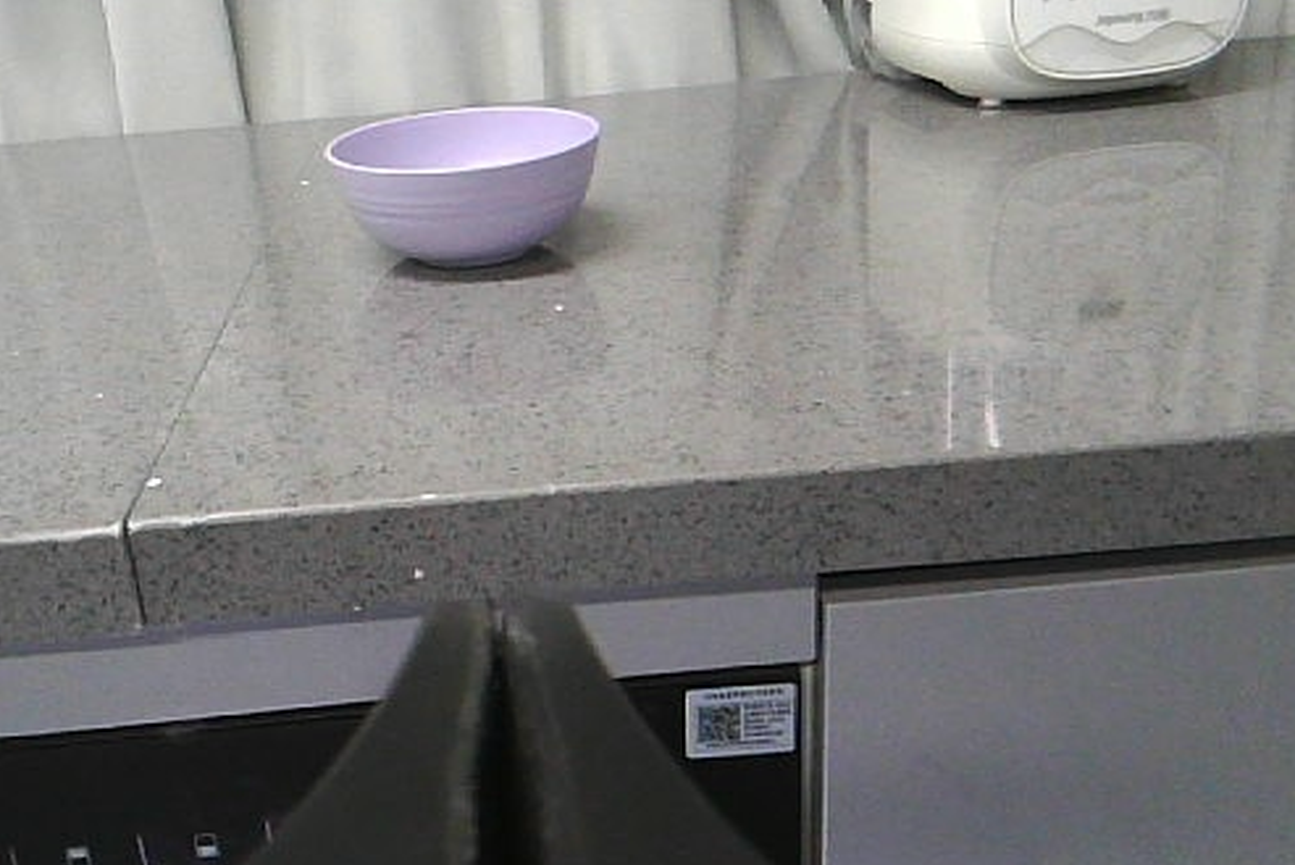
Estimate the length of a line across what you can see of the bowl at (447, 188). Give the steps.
Real size ≈ 11.3 cm
Edge pixels: (344, 193), (588, 182)
Apparent size = √((588 − 344)² + (193 − 182)²) = 244 px
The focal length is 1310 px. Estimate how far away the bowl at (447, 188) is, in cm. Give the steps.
Distance = focal length × real size ÷ apparent size = 1310 × 11.3 ÷ 244 = 60.7 cm
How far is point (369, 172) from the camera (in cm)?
58.7
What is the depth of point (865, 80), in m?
0.96
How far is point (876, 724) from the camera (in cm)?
47.3
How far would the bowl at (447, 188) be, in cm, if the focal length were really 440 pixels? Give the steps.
Distance = focal length × real size ÷ apparent size = 440 × 11.3 ÷ 244 = 20.4 cm
